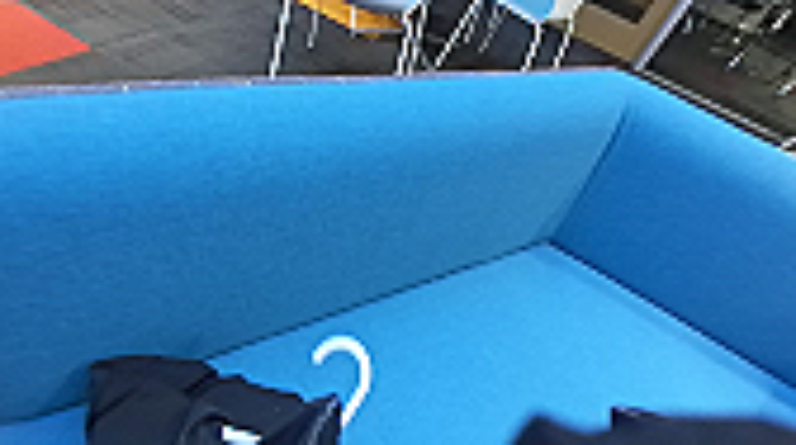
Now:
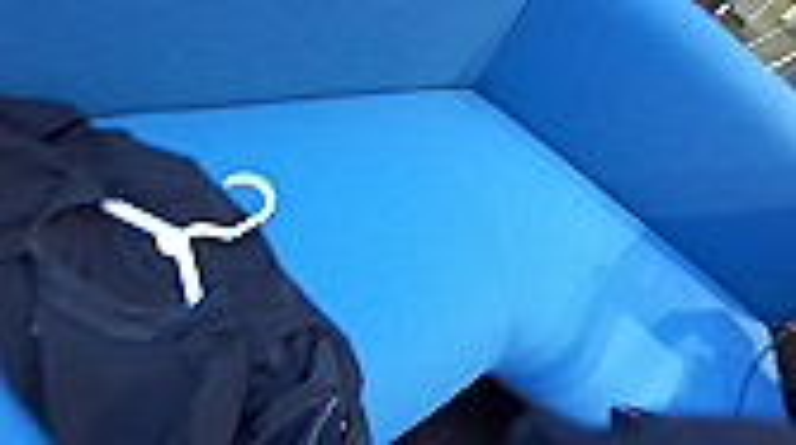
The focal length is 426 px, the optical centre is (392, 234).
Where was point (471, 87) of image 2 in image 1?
[545, 241]
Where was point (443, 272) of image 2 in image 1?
out of view
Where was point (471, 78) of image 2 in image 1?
[546, 234]
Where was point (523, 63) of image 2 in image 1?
[597, 217]
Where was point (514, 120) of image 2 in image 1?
[594, 269]
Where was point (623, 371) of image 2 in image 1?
out of view
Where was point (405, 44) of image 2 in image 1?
[479, 229]
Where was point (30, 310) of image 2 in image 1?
out of view
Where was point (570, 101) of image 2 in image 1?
[654, 250]
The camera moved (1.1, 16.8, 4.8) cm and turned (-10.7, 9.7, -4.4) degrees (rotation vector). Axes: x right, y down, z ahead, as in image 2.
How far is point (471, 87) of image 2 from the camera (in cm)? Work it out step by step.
Same point in image 1: (545, 241)
Lens distortion: small
With the camera's turn undone = (545, 241) rotated by (10.7, -9.7, 4.4) degrees = (471, 171)
Shift in y = 171 - 87 = 84 px
Pixels from centre = 171 - 234 = -63 px
Depth = (focal length × move down - pixels from centre × move ahead) / shift = (426 × 16.8 - (-63) × 4.8) / 84 = (7156.8 - (-302.4)) / 84 = 7459.2 / 84 = 88.8 cm
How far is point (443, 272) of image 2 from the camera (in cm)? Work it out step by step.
Same point in image 1: out of view, so can't triangulate
Depth ≈ 57.7 cm
